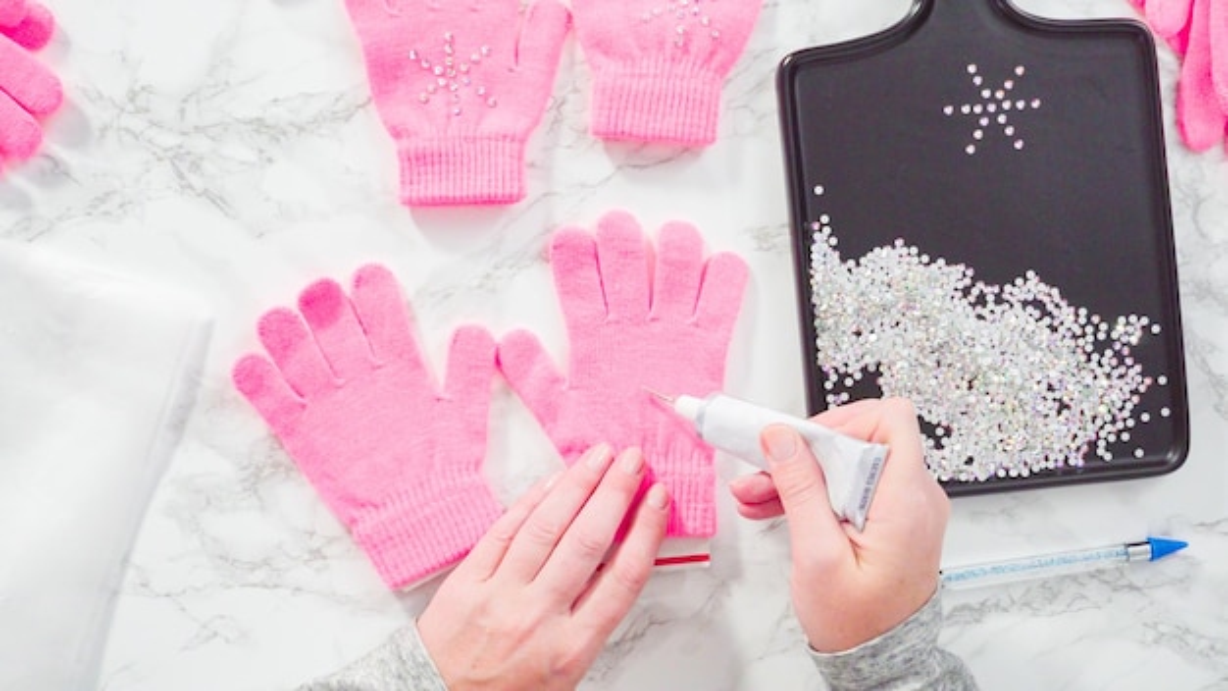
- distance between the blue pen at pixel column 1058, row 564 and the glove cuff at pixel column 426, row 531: 37.0 centimetres.
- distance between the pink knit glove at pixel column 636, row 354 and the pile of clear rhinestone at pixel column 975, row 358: 19.6 centimetres.
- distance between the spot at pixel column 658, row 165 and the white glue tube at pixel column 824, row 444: 22.2 centimetres.
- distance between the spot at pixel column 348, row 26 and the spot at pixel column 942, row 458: 42.4 centimetres.
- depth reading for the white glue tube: 88.8 centimetres.
